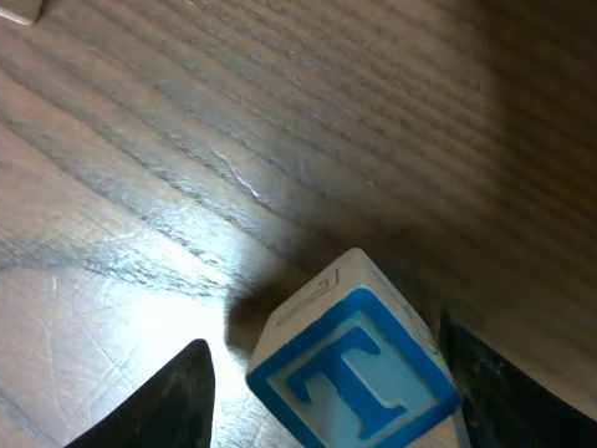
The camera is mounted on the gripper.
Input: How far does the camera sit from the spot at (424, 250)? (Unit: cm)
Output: 9.9
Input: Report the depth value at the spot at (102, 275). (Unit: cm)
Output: 10.8
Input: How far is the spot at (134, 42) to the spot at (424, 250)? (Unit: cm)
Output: 8.6
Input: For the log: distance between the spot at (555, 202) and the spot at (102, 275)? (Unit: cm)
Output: 11.5
